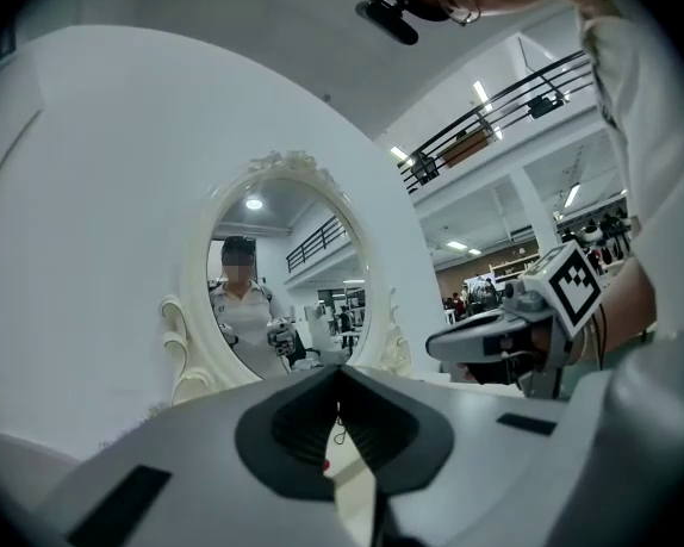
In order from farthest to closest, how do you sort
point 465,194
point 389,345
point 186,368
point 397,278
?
1. point 465,194
2. point 397,278
3. point 389,345
4. point 186,368

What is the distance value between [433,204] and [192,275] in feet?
10.577

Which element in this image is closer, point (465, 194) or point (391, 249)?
point (391, 249)

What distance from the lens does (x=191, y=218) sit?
0.926ft

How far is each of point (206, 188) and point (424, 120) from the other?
16.049ft

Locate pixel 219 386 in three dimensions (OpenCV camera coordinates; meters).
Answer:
(-0.207, 0.195, 0.239)

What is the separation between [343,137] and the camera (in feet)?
2.541

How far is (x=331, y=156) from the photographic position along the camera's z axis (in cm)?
63.2

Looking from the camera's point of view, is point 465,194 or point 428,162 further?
point 428,162

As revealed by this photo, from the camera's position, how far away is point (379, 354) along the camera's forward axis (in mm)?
481

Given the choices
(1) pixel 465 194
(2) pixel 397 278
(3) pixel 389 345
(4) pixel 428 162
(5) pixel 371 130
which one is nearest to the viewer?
(3) pixel 389 345

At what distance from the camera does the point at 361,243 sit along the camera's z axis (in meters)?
0.599

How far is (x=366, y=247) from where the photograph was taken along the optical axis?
0.595 meters

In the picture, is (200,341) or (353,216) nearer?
(200,341)

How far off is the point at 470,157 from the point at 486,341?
3.120 m

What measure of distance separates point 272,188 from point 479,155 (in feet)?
9.767

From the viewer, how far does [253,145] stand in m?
0.414

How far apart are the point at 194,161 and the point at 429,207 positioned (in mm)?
3161

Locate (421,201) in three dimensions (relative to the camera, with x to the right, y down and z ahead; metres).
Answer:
(1.371, -1.232, 2.858)

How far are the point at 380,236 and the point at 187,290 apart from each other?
0.605 meters

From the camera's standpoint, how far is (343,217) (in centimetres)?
58.6

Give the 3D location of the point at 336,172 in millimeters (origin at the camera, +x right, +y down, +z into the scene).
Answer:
(-18, -375, 613)

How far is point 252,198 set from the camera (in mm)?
407
